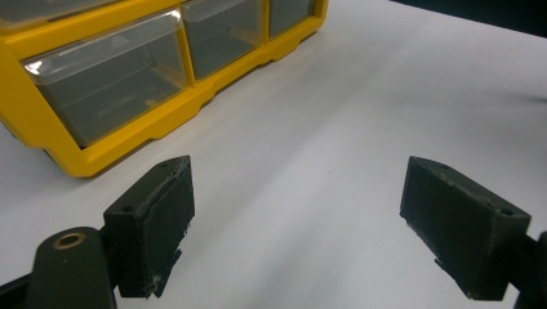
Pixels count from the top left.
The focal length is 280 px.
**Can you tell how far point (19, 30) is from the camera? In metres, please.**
0.163 metres.

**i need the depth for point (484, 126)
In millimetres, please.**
311 millimetres or so.

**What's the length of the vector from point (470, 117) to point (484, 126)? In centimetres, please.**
My estimate is 1.7 centimetres.

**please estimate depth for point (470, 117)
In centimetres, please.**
32.0 centimetres, roughly.

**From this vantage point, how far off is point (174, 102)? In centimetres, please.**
The camera is 28.0 centimetres from point (174, 102).

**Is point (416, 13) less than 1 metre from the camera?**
Yes

